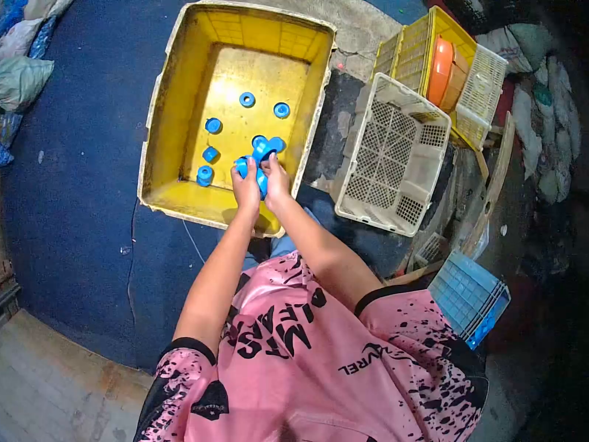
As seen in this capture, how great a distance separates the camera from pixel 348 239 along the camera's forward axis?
151.7 centimetres

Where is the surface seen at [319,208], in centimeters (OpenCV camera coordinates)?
(15.3, -7.4, 139.1)

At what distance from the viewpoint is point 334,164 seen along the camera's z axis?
0.80m

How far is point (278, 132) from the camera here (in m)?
0.78

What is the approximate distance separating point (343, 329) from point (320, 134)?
676 millimetres

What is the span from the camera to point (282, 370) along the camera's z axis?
0.21m

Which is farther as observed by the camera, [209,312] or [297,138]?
[297,138]

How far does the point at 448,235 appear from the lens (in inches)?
67.92

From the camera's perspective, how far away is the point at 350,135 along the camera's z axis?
76.8 cm

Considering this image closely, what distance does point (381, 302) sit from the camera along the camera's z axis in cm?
30.9

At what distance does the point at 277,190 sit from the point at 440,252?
1.60 m

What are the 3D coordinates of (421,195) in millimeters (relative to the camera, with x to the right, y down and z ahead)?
(490, -97, 764)

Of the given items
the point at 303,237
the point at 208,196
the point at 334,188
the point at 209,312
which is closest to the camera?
the point at 209,312

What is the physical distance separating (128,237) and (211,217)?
3.586 ft

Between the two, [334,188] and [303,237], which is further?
[334,188]

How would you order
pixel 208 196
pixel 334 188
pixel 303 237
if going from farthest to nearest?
1. pixel 334 188
2. pixel 208 196
3. pixel 303 237

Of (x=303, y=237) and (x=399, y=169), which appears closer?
(x=303, y=237)

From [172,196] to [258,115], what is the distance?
0.42 metres

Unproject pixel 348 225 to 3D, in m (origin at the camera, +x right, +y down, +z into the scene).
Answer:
(0.344, 0.027, 1.422)

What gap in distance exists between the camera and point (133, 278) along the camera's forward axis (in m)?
1.35

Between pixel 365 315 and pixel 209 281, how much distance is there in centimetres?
26.0

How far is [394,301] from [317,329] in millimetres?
123

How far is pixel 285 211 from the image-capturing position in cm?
48.2
